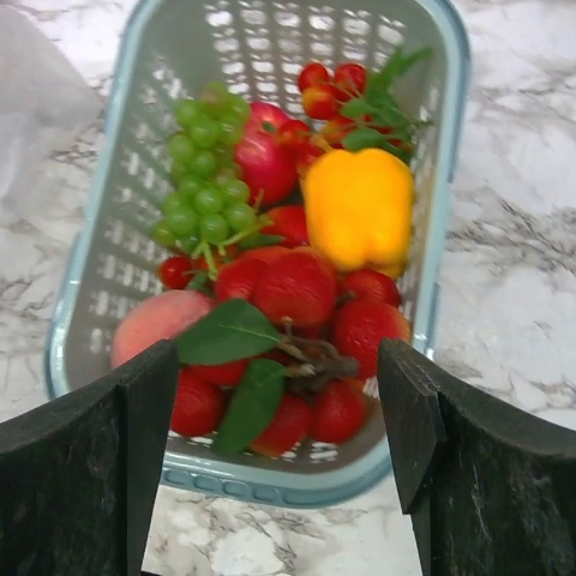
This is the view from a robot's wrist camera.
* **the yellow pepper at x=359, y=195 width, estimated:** 6.6 cm
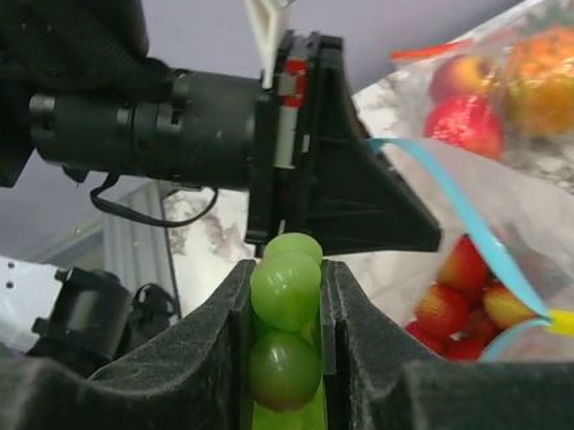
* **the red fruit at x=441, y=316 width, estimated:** 3.4 cm
